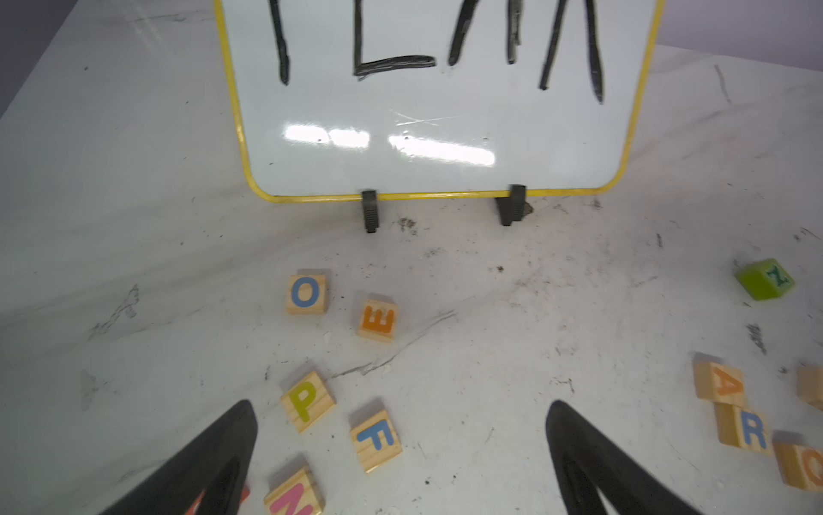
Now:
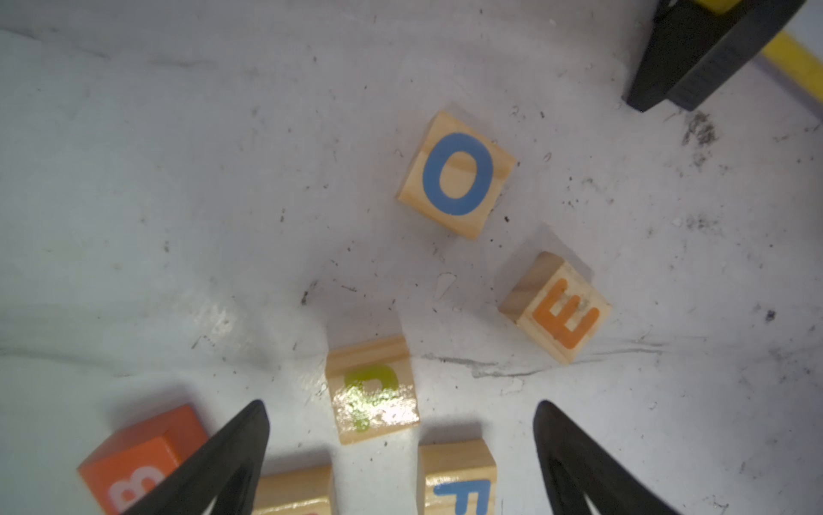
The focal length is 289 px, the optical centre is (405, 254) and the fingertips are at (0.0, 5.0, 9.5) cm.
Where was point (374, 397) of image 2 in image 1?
[306, 400]
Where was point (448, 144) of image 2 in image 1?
[297, 284]
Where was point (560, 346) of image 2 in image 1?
[383, 334]
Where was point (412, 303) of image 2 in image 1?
[316, 354]
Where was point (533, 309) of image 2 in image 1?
[361, 324]
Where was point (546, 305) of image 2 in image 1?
[367, 320]
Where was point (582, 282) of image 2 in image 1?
[378, 303]
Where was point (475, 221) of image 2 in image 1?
[319, 303]
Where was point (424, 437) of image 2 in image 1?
[351, 422]
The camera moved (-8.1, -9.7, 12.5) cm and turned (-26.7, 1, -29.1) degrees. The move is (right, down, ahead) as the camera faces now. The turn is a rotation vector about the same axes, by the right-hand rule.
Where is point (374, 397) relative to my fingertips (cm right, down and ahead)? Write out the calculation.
Match in image 1: (306, 400)
Lens distortion: small
Corrected for the turn = (306, 400) rotated by (26.7, -1, 29.1) degrees = (285, 199)
Disparity in y = 199 - 397 = -198 px
Pixels from centre = 199 - 254 = -55 px
Depth = (focal length · move down - pixels from centre · move ahead) / disparity = (289 · (-9.7) - (-55) · 12.5) / (-198) = (-2803.3 - (-687.5)) / (-198) = -2115.8 / (-198) = 10.7 cm
Right of the camera ≈ -1.1 cm
Down from the camera ≈ 5.0 cm
Offset = (right, down, depth) - fingertips = (-1.1, 5.0, 10.7) - (0.0, 5.0, 9.5) = (-1.1, 0.0, 1.2) cm
Would the fingertips close on that exact spot? maybe
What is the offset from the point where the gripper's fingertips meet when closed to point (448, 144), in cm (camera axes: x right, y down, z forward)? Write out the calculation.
Match in image 1: (297, 284)
Lens distortion: small
Corrected for the turn = (297, 284) rotated by (26.7, -1, 29.1) degrees = (315, 83)
Disparity in x = 315 - 448 = -133 px
Pixels from centre = 315 - 405 = -90 px
Depth = (focal length · move right - pixels from centre · move ahead) / disparity = (289 · (-8.1) - (-90) · 12.5) / (-133) = (-2340.9 - (-1125)) / (-133) = -1215.9 / (-133) = 9.1 cm
Right of the camera ≈ 1.4 cm
Down from the camera ≈ -3.2 cm
Offset = (right, down, depth) - fingertips = (1.4, -3.2, 9.1) - (0.0, 5.0, 9.5) = (1.4, -8.2, -0.4) cm
Would the fingertips close on that exact spot? no
